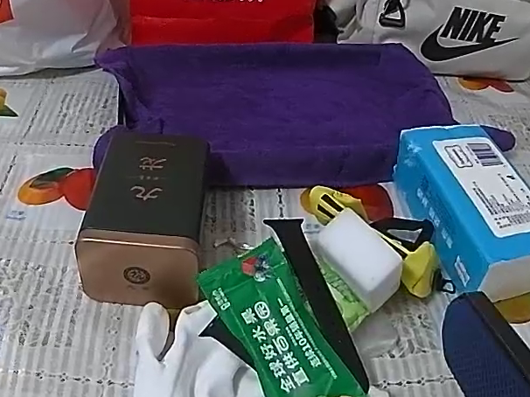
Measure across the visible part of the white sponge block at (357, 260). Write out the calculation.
True span ~ 3.2 cm
Endpoints: (342, 276), (380, 238)
Span in the image = sqrt((380 - 342)**2 + (276 - 238)**2) = 54 px
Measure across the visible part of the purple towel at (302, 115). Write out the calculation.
True span ~ 33.9 cm
Endpoints: (122, 115), (452, 115)
Span in the image = 452 - 122 = 330 px
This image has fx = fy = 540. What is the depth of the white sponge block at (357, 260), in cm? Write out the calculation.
Depth = focal length * true span / span in the image = 540 * 3.2 / 54 = 32.0 cm
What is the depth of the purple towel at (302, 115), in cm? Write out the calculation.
Depth = focal length * true span / span in the image = 540 * 33.9 / 330 = 55.5 cm
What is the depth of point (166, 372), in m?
0.292
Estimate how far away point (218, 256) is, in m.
0.402
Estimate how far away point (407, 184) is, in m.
0.448
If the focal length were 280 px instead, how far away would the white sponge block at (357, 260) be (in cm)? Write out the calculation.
Depth = focal length * true span / span in the image = 280 * 3.2 / 54 = 16.6 cm
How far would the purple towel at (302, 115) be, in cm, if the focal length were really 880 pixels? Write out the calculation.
Depth = focal length * true span / span in the image = 880 * 33.9 / 330 = 90.4 cm
